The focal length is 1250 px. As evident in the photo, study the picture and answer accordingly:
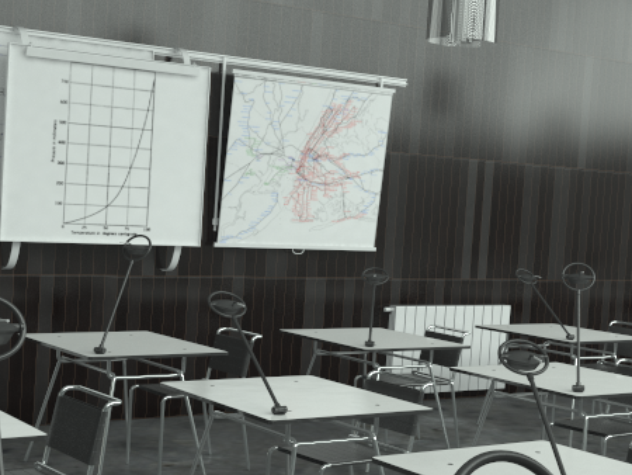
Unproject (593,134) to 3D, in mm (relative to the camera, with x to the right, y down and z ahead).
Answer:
(2168, -812, 9600)

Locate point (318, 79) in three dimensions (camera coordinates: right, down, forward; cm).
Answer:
(2, -104, 828)

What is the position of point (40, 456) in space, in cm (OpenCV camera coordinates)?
(-141, 113, 665)

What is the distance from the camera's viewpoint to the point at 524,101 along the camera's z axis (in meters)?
9.21

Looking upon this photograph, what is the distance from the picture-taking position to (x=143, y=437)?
7.22m

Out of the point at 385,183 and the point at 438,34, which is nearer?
the point at 438,34

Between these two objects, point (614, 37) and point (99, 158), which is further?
point (614, 37)

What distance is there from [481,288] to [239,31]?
263 centimetres

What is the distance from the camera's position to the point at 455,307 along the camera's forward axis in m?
8.89

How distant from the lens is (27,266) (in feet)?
24.1

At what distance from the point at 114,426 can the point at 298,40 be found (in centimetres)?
271

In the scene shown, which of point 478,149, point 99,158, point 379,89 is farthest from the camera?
point 478,149

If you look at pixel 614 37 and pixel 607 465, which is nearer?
pixel 607 465

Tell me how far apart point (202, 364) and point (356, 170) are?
63.7 inches

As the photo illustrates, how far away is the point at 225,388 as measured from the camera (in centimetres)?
494

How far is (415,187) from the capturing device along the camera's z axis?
28.6ft

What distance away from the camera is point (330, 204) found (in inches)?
326

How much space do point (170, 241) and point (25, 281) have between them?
843 millimetres

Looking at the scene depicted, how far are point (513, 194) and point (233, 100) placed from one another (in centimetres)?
247

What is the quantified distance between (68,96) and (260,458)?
2.29 metres

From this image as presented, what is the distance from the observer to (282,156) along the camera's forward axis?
803 centimetres

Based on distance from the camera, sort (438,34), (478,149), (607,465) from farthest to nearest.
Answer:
1. (478,149)
2. (438,34)
3. (607,465)

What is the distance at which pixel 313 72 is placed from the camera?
823 cm
